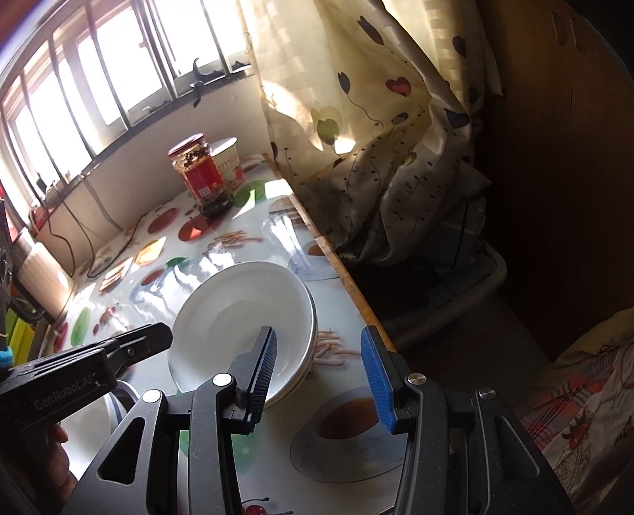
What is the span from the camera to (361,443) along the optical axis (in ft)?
0.43

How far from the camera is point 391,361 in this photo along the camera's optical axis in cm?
8.7

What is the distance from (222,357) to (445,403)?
137mm

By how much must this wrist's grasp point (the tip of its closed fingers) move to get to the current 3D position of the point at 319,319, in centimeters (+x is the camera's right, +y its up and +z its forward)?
(0.2, -0.5, 7.2)

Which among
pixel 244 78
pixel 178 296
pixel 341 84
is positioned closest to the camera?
pixel 178 296

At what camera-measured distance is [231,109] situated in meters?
0.46

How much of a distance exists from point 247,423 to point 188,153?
35.5 cm

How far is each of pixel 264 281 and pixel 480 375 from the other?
792mm

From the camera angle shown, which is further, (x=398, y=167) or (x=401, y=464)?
(x=398, y=167)

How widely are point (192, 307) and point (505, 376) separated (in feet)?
2.91

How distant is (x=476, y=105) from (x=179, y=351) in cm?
80.8

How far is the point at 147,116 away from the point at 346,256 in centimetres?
59.1

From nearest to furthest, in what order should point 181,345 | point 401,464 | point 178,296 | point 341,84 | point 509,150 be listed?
point 401,464 → point 181,345 → point 178,296 → point 341,84 → point 509,150

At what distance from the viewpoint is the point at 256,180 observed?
0.42 metres

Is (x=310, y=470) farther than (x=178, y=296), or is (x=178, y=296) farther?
(x=178, y=296)

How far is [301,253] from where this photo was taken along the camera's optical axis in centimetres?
25.9

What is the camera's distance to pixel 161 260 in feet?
1.11

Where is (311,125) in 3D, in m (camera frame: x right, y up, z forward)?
(-0.009, 0.262, 0.389)

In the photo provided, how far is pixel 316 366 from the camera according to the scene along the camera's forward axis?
0.579 ft

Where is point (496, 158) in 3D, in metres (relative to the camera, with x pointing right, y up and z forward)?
(0.532, 0.328, 0.521)

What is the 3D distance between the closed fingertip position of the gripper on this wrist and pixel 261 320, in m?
0.05

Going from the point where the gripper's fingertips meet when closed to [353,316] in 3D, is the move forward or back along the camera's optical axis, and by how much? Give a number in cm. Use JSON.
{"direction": "forward", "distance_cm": 6.7}

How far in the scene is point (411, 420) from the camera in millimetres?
63

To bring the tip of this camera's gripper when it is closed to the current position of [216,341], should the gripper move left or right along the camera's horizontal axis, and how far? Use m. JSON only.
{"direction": "left", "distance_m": 0.072}

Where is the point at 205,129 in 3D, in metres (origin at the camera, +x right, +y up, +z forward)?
(-0.269, 0.338, 0.472)

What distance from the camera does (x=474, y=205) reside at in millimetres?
510

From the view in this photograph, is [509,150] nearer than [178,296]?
No
